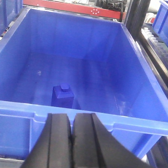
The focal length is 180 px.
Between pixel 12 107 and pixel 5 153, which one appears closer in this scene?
pixel 12 107

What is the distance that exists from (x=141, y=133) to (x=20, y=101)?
0.331 meters

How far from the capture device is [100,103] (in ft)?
1.810

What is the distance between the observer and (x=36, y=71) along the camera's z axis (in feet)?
2.027

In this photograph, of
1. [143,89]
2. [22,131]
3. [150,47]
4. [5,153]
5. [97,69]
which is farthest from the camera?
[150,47]

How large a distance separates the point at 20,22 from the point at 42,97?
22.6cm

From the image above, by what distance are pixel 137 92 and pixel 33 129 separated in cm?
26.5

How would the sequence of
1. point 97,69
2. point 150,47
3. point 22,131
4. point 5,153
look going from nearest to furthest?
point 22,131
point 5,153
point 97,69
point 150,47

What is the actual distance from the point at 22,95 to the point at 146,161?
359 millimetres

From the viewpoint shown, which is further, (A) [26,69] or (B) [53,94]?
(A) [26,69]

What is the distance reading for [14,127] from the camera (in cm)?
31.1

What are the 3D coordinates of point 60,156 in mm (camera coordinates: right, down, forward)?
(-10, 30, 77)

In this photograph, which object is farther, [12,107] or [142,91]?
[142,91]

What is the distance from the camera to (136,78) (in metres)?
0.467

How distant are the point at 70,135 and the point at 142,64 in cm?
39.4

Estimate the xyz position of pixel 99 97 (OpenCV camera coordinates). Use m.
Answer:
(0.047, 0.040, 0.576)

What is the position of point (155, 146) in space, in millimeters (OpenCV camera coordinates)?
(194, 170, 525)

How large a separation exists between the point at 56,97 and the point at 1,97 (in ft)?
0.417

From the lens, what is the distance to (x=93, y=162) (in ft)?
0.250

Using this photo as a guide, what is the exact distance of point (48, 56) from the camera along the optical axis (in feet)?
2.322

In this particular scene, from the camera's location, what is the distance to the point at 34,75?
59.7 cm

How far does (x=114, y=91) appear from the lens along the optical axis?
605mm

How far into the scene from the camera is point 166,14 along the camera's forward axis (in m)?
1.046
